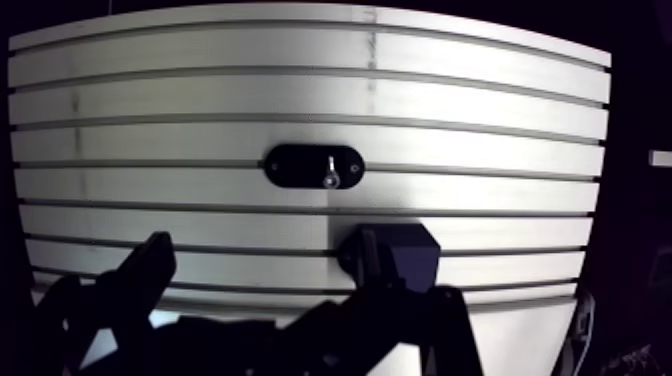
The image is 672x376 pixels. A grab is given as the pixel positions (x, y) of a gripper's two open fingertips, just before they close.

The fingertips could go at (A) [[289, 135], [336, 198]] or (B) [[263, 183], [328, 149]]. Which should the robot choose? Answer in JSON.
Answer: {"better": "A", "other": "finger_hits_object"}

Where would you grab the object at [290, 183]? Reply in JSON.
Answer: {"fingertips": [[312, 195], [314, 134]]}

